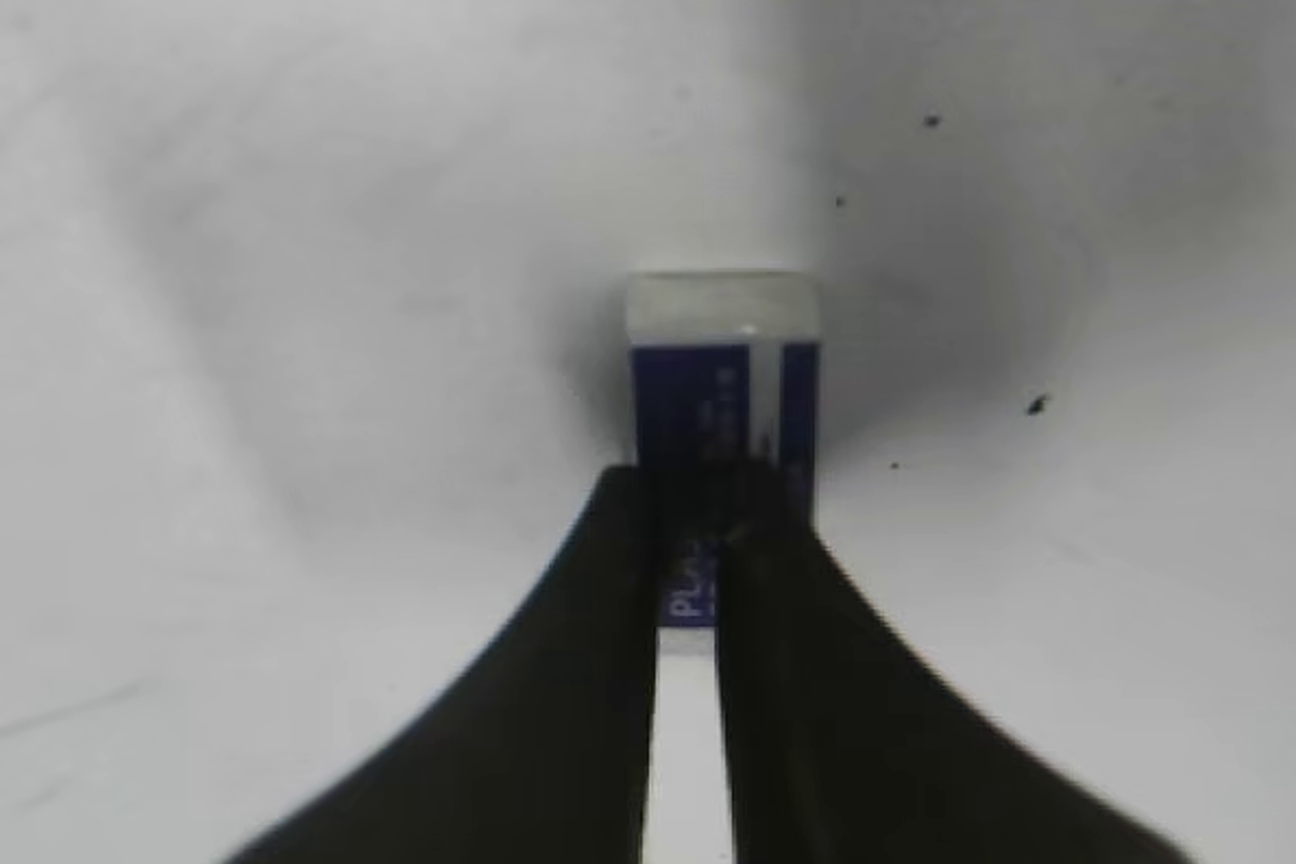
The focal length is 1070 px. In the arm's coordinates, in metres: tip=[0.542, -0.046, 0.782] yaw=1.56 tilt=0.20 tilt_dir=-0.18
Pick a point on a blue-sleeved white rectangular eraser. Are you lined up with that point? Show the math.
Blue-sleeved white rectangular eraser: at (724, 388)
Going straight down, the gripper lands at: (691, 548)
Offset right in the image ~ 0.003 m
Offset up in the image ~ 0.022 m
Image right, in the arm's axes = (cos(yaw), sin(yaw)) = (cos(1.56), sin(1.56)) = (0.011, 1.000)
Image up, in the arm's axes = (-sin(yaw), cos(yaw)) = (-1.000, 0.011)
Move = offset right * image right + offset up * image up = 0.003 * (0.011, 1.000) + 0.022 * (-1.000, 0.011) = (-0.022, 0.003) m
New position = tip + move = (0.542, -0.046) + (-0.022, 0.003) = (0.520, -0.043) m
Length of the move = sqrt((-0.022)**2 + 0.003**2) = 0.022 m
Lined up (within 0.02 m)? 0.022 >= 0.02, so no
